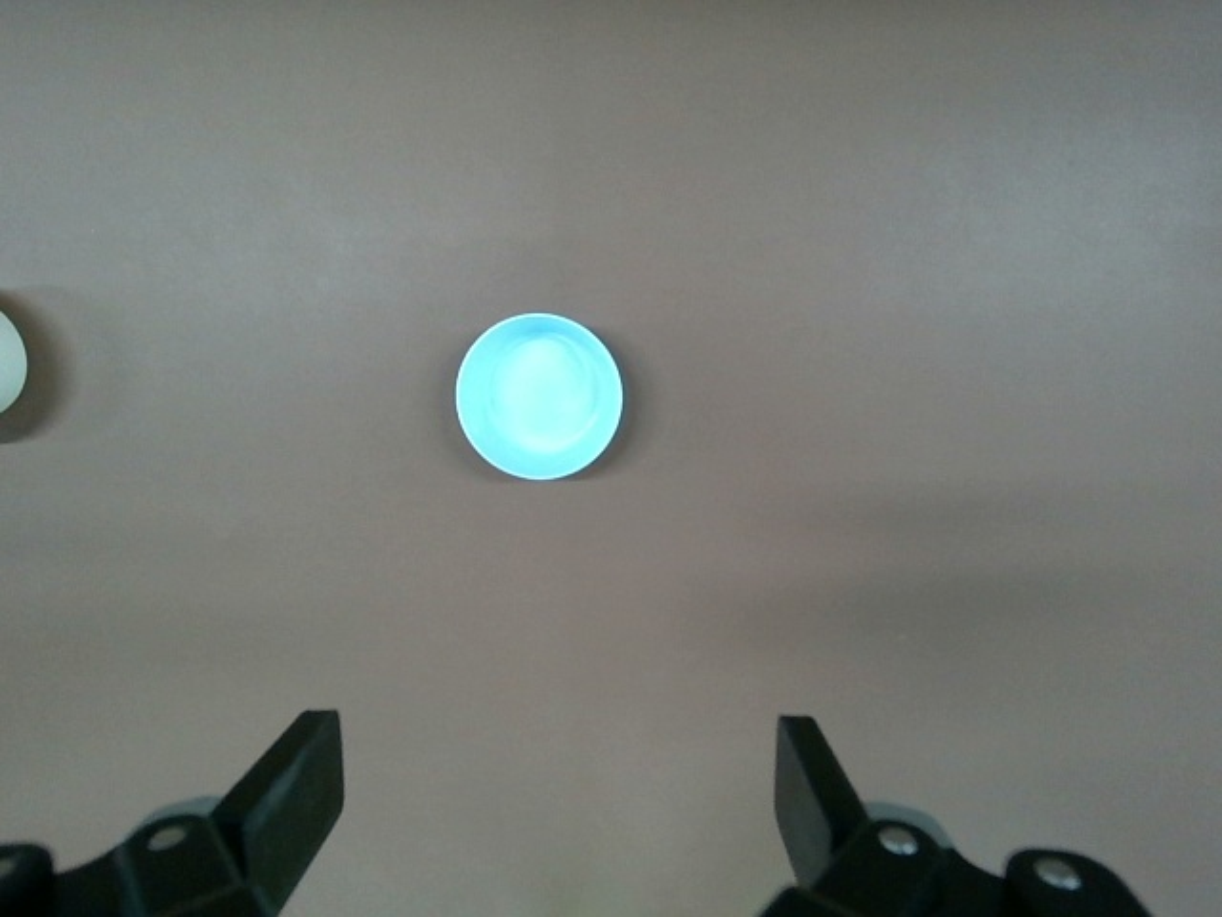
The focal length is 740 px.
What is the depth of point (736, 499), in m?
0.583
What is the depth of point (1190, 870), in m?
0.625
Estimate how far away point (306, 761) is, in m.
0.132
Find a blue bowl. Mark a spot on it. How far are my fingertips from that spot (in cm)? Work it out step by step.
Where the fingertips would meet: pixel (567, 730), depth ≈ 16.4 cm
Blue bowl: pixel (541, 390), depth ≈ 57.0 cm
Ahead = object depth − fingertip depth = 57.0 − 16.4 = 40.6 cm
Right of the fingertips ≈ -4.7 cm
Down from the fingertips ≈ -11.4 cm
Straight-line distance = √(ahead² + right² + down²) = √(40.6² + (-4.7)² + (-11.4)²) = 42.4 cm
